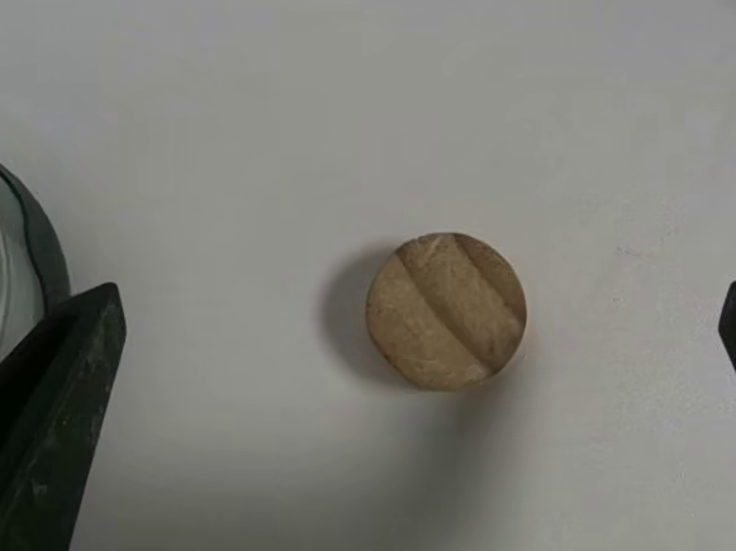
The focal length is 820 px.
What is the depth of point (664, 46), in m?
0.193
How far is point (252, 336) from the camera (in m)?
0.193
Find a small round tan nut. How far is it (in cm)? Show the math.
Pixel: (447, 295)
Opposite edges: (391, 256), (502, 367)
Apparent size = √((502 − 391)² + (367 − 256)²) = 157 px
Physical size ≈ 3.2 cm
Distance = focal length × physical size ÷ apparent size = 820 × 3.2 ÷ 157 = 16.7 cm
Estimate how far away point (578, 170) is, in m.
0.192
